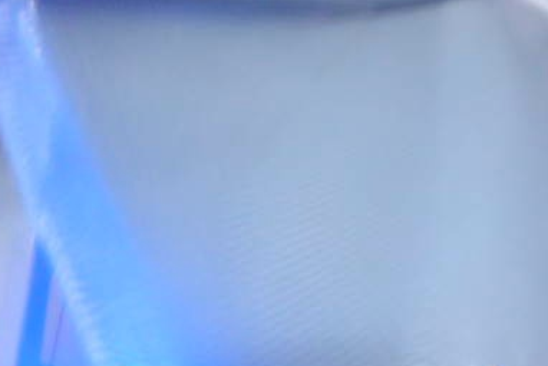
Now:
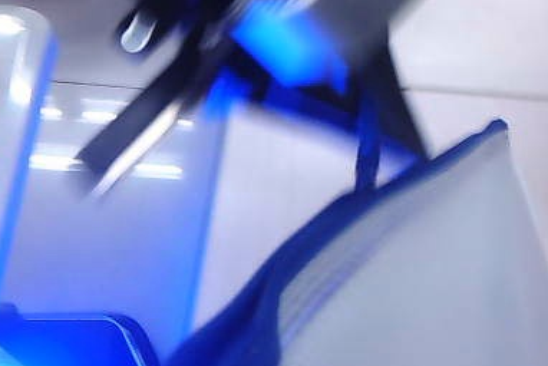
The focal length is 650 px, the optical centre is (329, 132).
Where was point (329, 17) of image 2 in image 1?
out of view
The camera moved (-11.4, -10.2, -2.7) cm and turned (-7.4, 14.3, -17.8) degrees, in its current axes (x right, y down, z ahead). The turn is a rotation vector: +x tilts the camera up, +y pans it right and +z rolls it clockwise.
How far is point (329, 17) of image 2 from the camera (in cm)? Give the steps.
In image 1: out of view, so can't triangulate
Estimated depth ≈ 13.1 cm
